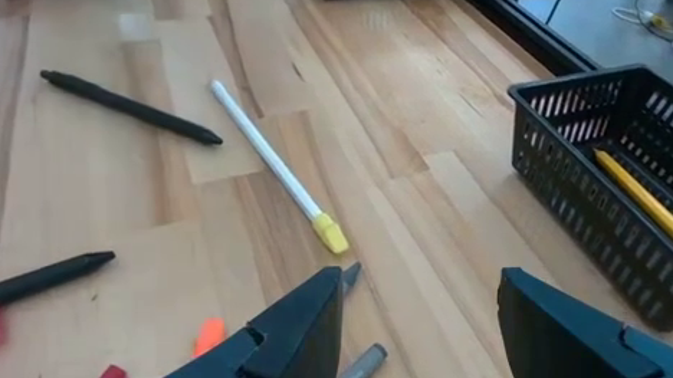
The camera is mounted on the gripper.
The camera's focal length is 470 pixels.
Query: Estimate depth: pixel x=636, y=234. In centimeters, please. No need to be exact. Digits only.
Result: 20
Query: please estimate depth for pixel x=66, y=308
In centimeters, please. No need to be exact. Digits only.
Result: 22
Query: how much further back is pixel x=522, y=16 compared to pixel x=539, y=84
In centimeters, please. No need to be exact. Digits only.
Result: 15
